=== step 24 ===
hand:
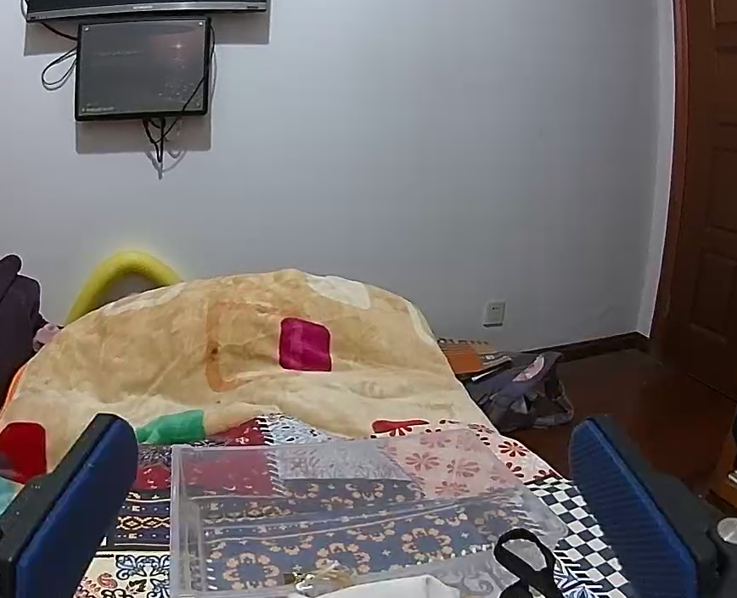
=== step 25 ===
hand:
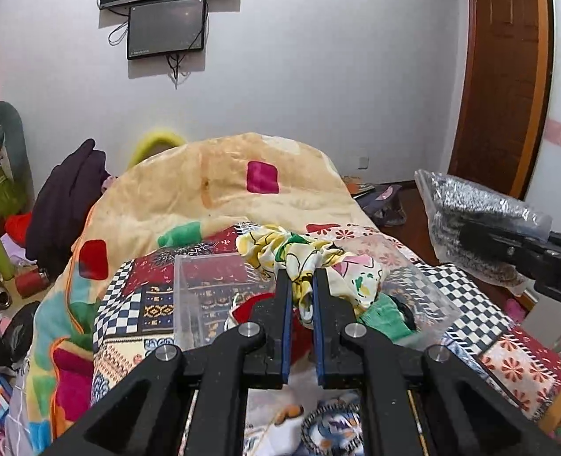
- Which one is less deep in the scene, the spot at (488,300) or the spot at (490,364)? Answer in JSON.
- {"answer": "spot at (490,364)"}
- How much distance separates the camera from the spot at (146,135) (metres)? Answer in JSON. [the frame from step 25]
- {"answer_m": 1.27}
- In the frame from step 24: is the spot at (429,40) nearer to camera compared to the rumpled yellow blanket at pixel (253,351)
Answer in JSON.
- {"answer": false}
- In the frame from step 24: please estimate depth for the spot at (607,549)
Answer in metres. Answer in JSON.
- {"answer_m": 0.39}
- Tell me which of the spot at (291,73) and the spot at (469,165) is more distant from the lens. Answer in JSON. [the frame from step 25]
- {"answer": "spot at (469,165)"}
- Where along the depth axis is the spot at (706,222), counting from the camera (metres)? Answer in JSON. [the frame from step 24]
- {"answer_m": 1.83}
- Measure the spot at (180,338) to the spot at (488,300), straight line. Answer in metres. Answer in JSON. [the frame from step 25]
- {"answer_m": 0.42}
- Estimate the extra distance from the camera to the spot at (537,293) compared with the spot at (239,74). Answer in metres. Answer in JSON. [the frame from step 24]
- {"answer_m": 0.60}
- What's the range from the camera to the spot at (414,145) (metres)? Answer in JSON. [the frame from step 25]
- {"answer_m": 1.83}
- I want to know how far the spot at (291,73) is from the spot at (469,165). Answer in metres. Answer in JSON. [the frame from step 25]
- {"answer_m": 1.54}
